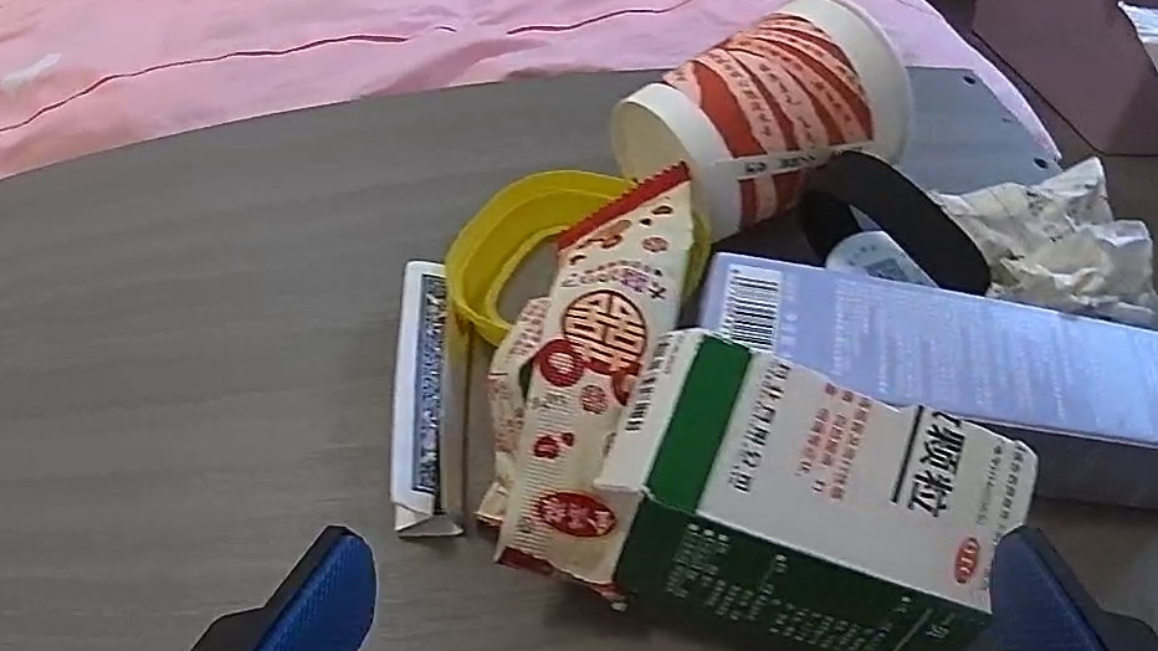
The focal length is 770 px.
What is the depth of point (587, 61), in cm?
49.0
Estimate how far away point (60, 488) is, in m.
0.17
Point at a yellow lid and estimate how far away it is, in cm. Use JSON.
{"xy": [518, 241], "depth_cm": 24.3}
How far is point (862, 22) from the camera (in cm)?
22.9
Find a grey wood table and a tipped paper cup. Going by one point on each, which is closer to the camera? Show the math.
Grey wood table: pixel (59, 390), depth ≈ 19.3 cm
Tipped paper cup: pixel (767, 104), depth ≈ 21.8 cm
Comparison: 19.3 < 21.8
Closer to the camera: grey wood table
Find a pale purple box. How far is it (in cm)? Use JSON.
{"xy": [978, 365], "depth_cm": 18.5}
